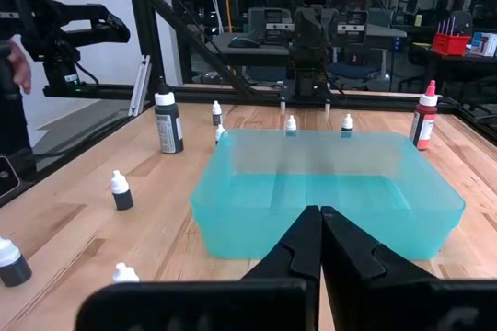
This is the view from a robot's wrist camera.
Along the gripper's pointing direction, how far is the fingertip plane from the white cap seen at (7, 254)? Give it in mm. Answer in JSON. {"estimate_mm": 109}
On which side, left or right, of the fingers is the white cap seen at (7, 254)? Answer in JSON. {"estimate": "left"}
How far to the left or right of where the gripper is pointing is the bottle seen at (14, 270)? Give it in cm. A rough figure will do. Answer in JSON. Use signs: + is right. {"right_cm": -25}
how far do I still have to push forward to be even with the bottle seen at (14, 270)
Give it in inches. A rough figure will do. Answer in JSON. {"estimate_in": 4}
